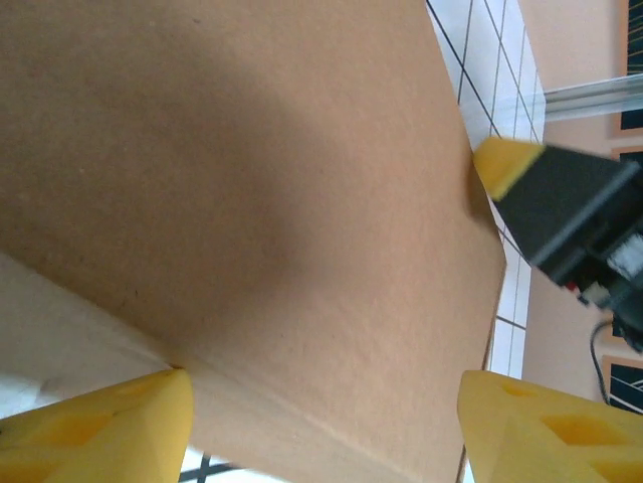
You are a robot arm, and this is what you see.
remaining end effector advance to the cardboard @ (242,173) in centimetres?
2.8
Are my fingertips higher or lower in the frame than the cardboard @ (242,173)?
lower
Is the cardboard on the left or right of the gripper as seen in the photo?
left
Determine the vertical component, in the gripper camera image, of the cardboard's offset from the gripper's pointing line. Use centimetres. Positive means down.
-4.4
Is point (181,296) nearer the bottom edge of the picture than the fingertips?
no
